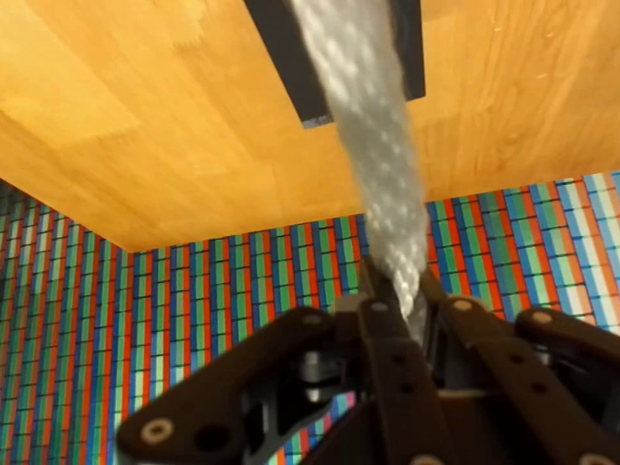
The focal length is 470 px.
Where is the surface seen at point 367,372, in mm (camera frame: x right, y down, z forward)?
(12, 28, 96)

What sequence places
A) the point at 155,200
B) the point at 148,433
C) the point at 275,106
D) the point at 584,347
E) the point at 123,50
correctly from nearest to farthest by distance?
1. the point at 148,433
2. the point at 584,347
3. the point at 123,50
4. the point at 275,106
5. the point at 155,200

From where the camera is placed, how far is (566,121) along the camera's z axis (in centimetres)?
38.9

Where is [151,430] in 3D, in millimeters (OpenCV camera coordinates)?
(-28, 35, 83)

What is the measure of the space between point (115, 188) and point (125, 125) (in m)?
0.097

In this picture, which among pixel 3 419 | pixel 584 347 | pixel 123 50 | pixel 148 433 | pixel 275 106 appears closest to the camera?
pixel 148 433

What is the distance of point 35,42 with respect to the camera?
271 mm

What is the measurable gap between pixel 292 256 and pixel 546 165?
0.471 m

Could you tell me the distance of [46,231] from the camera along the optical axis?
3.296 feet

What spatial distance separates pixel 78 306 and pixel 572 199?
2.946 ft

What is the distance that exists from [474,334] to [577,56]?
290 mm

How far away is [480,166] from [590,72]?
0.127 metres

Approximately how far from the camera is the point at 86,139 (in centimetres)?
35.8

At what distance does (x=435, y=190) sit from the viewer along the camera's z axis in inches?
18.96

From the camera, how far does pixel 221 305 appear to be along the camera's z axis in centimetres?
84.1

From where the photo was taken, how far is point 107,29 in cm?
26.7

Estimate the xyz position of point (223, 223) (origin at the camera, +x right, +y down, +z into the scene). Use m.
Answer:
(-0.094, -0.010, 0.511)

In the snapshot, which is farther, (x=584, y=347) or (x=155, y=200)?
(x=155, y=200)

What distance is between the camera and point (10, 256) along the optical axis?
1011 mm

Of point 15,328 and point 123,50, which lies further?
point 15,328

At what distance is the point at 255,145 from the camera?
0.384 m

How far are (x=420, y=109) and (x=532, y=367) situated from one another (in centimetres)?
29.3

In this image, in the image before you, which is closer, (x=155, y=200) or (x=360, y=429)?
(x=360, y=429)
